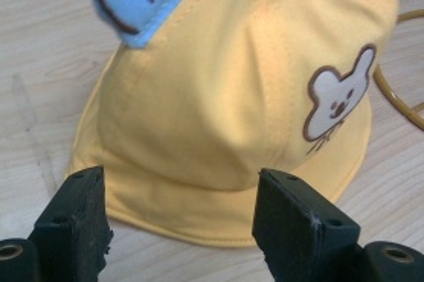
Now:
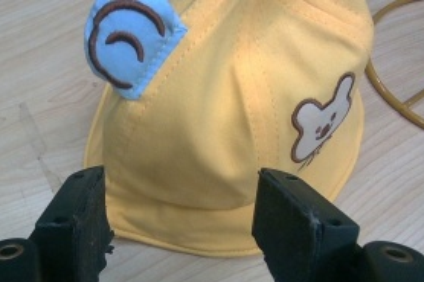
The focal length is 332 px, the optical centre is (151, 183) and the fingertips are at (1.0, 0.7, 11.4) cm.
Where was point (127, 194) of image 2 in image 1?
[120, 165]
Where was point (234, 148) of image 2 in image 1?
[244, 112]
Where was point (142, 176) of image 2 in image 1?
[139, 140]
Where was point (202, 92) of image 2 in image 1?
[215, 43]
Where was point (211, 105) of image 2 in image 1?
[223, 61]
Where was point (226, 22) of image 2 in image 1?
out of view
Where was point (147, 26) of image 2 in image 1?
out of view
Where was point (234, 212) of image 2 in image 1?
[235, 195]
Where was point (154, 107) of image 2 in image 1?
[161, 57]
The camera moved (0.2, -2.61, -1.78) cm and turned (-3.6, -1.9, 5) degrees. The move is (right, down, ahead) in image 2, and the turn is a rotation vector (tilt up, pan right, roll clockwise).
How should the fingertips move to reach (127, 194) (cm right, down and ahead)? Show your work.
Same point in image 1: (120, 165)
Lens distortion: small
Corrected for the turn = (120, 165) rotated by (3.6, 1.9, -5) degrees = (129, 146)
Parallax in y = 146 - 194 = -48 px
Pixels from centre = 146 - 183 = -37 px
Depth = (focal length * move down - pixels from centre * move ahead) / parallax = (332 * (-2.61) - (-37) * (-1.78)) / (-48) = (-866.52 - 65.86) / (-48) = -932.38 / (-48) = 19.4 cm
Right of the camera = (x - centre x) * depth / focal length = (127 - 151) * 19.4 / 332 = -1.4 cm
Down from the camera = (y - centre y) * depth / focal length = (194 - 183) * 19.4 / 332 = 0.6 cm
Offset = (right, down, depth) - fingertips = (-1.4, 0.6, 19.4) - (1.0, 0.7, 11.4) = (-2.4, -0.1, 8.0) cm
Between the fingers? no
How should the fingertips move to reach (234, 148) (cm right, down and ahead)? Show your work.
Same point in image 1: (244, 112)
Lens distortion: small
Corrected for the turn = (244, 112) rotated by (3.6, 1.9, -5) degrees = (250, 80)
Parallax in y = 80 - 148 = -68 px
Pixels from centre = 80 - 183 = -103 px
Depth = (focal length * move down - pixels from centre * move ahead) / parallax = (332 * (-2.61) - (-103) * (-1.78)) / (-68) = (-866.52 - 183.34) / (-68) = -1049.86 / (-68) = 15.4 cm
Right of the camera = (x - centre x) * depth / focal length = (234 - 151) * 15.4 / 332 = 3.9 cm
Down from the camera = (y - centre y) * depth / focal length = (148 - 183) * 15.4 / 332 = -1.6 cm
Offset = (right, down, depth) - fingertips = (3.9, -1.6, 15.4) - (1.0, 0.7, 11.4) = (2.9, -2.3, 4.0) cm
Between the fingers? no
